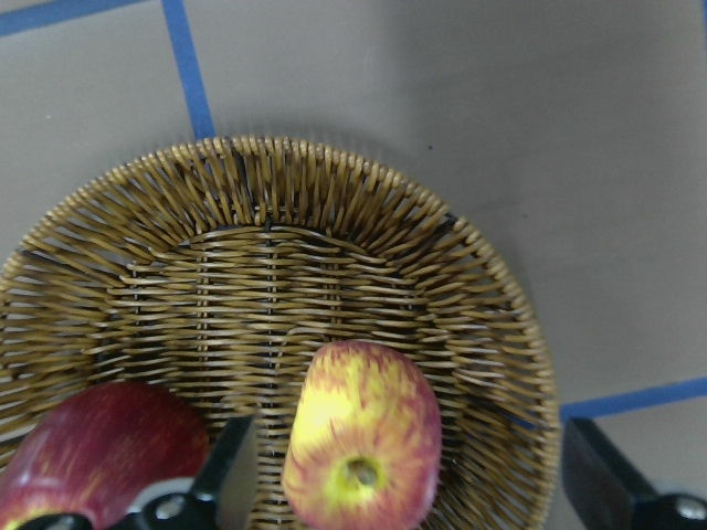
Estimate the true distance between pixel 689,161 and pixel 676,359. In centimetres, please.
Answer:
That's roughly 9.1 centimetres.
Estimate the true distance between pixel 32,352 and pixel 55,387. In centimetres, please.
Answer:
That's roughly 1.8 centimetres.
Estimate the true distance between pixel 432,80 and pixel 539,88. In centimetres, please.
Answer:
That's roughly 4.7 centimetres.
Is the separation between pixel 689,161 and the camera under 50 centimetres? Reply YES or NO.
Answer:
YES
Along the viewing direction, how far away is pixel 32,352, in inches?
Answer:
Approximately 8.3 inches.
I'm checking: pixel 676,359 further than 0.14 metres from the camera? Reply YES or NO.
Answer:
YES
